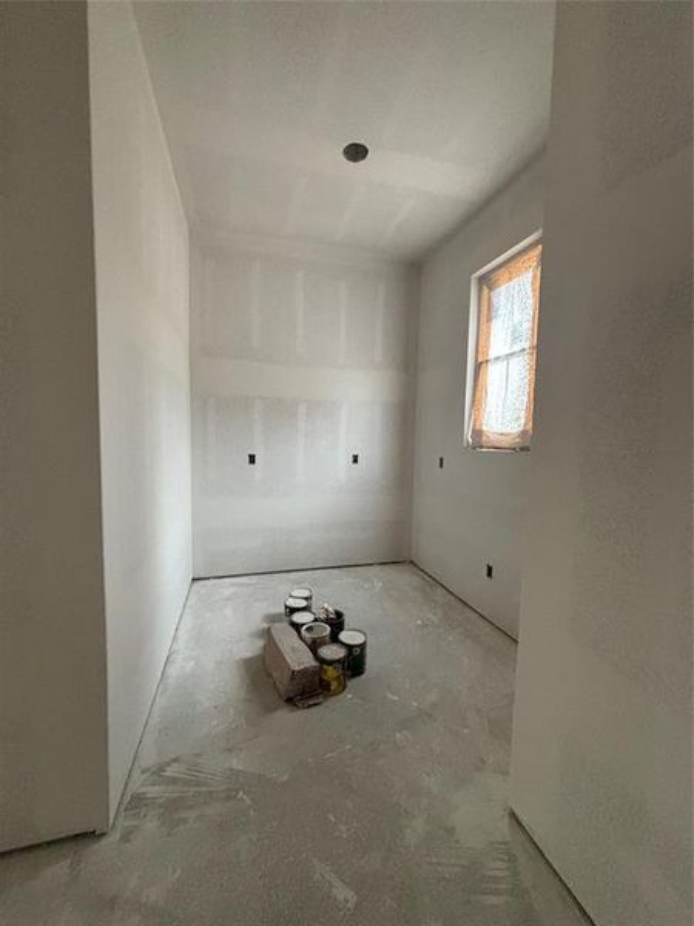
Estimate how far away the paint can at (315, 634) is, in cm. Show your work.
Edges: (305, 622), (324, 645)
Actual size ≈ 16.5 cm
Apparent size = √((324 − 305)² + (645 − 622)²) = 30 px
Focal length ≈ 380 px
Depth = focal length × actual size / apparent size = 380 × 16.5 / 30 = 209.0 cm
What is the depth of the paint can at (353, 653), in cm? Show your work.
Edges: (345, 629), (359, 677)
Actual size ≈ 27.8 cm
Apparent size = √((359 − 345)² + (677 − 629)²) = 50 px
Depth = focal length × actual size / apparent size = 380 × 27.8 / 50 = 211.3 cm
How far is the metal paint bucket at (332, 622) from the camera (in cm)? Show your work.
Edges: (332, 606), (332, 641)
Actual size ≈ 21.6 cm
Apparent size = 641 − 606 = 35 px
Depth = focal length × actual size / apparent size = 380 × 21.6 / 35 = 234.5 cm
